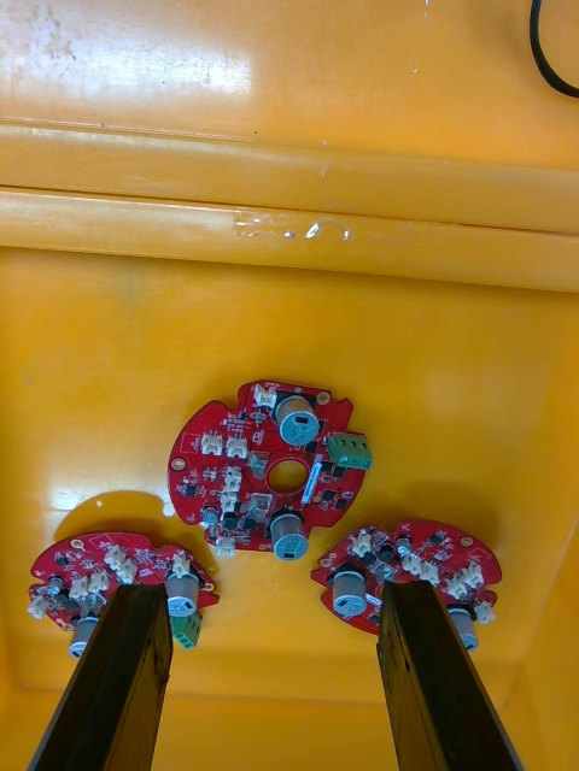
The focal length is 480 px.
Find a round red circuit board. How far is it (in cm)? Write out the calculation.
Location: (198, 486)
Endpoints: (169, 483), (329, 452)
Size in the image = √((329 - 169)² + (483 - 452)²) = 163 px
Real size ≈ 7.3 cm
Depth = focal length × real size / size in the image = 480 × 7.3 / 163 = 21.5 cm
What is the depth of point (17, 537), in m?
0.237
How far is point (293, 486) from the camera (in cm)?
22.4
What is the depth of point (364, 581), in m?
0.234
